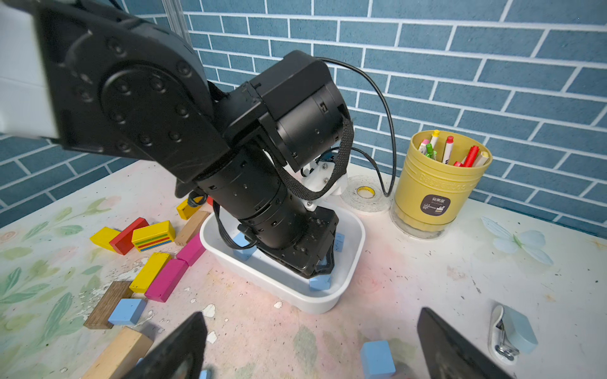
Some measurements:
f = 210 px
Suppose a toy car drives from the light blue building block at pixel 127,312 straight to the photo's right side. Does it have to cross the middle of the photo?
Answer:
yes
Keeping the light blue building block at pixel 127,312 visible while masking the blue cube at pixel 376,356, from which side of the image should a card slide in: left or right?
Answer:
right
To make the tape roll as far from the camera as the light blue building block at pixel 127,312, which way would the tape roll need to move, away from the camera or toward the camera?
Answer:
toward the camera
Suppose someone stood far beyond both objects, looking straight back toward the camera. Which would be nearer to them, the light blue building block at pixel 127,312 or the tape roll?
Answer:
the tape roll
